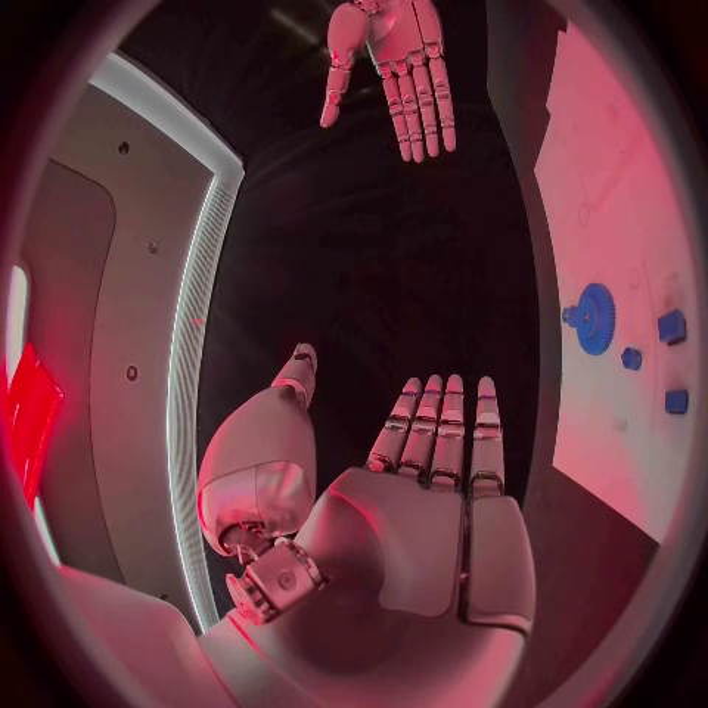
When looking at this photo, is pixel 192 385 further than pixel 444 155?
Yes

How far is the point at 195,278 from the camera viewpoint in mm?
1056

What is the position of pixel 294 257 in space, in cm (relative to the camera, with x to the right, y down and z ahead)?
(-29.2, -36.5, 86.8)

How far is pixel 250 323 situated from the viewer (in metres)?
0.970

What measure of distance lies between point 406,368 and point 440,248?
0.339m

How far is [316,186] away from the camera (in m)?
0.850

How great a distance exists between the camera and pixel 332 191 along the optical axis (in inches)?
31.61

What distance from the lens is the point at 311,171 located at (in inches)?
34.44

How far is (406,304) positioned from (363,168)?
55.5 cm

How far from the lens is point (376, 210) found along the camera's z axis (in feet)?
2.303

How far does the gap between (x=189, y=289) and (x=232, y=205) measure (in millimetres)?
637

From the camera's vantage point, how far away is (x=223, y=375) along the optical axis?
41.37 inches

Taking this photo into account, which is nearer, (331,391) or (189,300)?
(331,391)

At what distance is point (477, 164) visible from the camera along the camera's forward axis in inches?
21.05

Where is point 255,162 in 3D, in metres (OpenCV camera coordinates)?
(-0.784, -1.195, 1.163)

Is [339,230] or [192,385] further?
[192,385]

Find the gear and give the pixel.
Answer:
[595,317]

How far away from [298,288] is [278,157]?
0.900m
